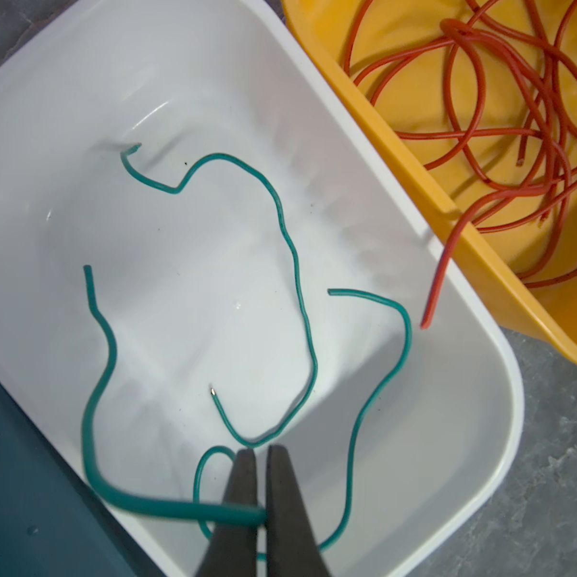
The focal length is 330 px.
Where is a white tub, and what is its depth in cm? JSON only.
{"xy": [12, 225], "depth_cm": 15.5}
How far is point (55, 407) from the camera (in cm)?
13.1
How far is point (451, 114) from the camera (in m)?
0.19
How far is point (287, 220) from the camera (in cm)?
18.8
